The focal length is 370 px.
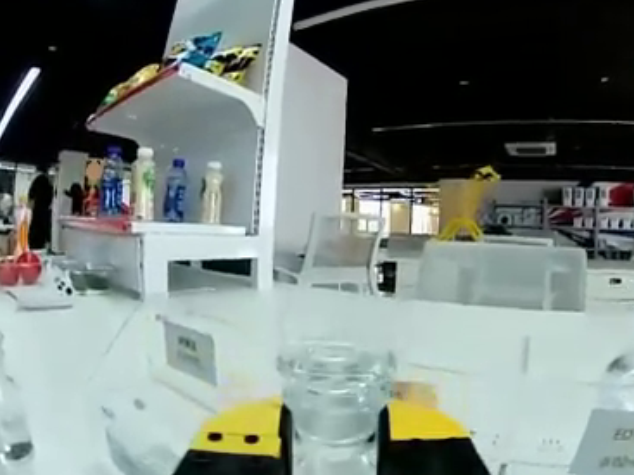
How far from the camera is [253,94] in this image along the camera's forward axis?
0.93 metres

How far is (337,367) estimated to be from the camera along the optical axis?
106 millimetres

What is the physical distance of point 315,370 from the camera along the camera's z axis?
0.10 meters

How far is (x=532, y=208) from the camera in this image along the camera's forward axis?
16.835ft

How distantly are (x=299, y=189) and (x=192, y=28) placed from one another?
6.558 feet

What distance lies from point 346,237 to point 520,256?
1165 mm

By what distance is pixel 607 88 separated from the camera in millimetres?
2819

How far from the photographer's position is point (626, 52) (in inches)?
83.79

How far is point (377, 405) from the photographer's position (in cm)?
10.0

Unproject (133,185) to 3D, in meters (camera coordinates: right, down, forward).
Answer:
(-0.450, -0.123, 0.804)

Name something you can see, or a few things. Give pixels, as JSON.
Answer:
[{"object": "clear glass reagent bottle", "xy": [334, 453]}]

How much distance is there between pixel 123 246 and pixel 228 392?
2.336ft

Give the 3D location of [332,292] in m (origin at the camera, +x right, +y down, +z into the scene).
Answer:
(0.042, 0.151, 0.981)

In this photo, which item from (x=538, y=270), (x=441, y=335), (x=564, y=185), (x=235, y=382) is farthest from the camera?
(x=564, y=185)

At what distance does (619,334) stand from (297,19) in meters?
3.33

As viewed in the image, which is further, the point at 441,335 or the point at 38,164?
the point at 38,164

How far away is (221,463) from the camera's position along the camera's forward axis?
7.0 cm

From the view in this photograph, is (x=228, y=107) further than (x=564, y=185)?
No
